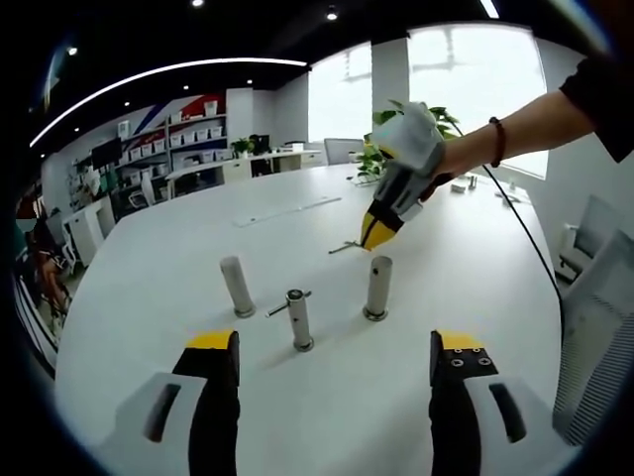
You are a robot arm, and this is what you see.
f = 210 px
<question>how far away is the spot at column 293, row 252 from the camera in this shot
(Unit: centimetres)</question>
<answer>About 32.3 centimetres</answer>
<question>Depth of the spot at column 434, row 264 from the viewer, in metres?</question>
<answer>About 0.285 metres</answer>
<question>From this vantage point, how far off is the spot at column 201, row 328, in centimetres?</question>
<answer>About 18.0 centimetres</answer>
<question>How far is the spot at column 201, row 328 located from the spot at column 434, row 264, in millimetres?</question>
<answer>About 317 millimetres</answer>
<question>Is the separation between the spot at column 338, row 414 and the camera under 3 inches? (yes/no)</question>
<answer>No</answer>
